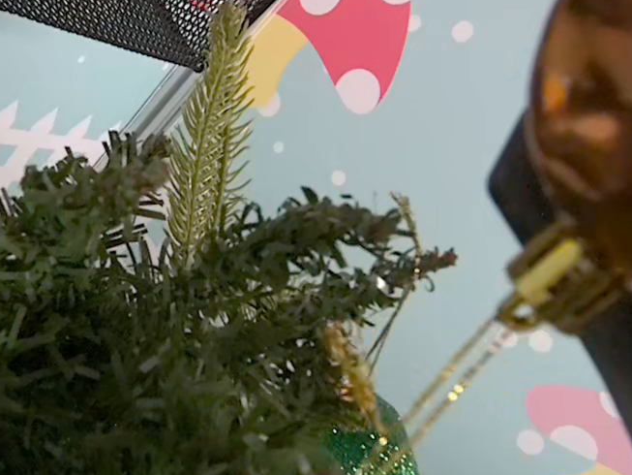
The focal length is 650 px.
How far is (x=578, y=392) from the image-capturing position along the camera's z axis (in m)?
0.67

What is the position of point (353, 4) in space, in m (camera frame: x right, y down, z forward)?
(0.030, -0.221, 0.697)

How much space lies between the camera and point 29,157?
57.2 cm

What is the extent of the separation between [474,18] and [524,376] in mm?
314

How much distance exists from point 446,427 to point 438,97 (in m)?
0.30

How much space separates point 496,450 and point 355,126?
32.2 cm

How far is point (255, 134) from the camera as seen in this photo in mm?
734

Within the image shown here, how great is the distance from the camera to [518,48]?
658 mm

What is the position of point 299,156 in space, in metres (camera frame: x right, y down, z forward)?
(-0.024, -0.082, 0.722)

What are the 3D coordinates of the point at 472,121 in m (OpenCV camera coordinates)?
(0.135, -0.101, 0.674)

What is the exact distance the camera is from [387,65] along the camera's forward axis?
69.2 centimetres

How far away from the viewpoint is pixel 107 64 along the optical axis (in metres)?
0.56

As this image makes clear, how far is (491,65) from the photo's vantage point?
66.5cm

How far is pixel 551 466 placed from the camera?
2.204 ft

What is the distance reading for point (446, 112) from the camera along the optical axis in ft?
2.23
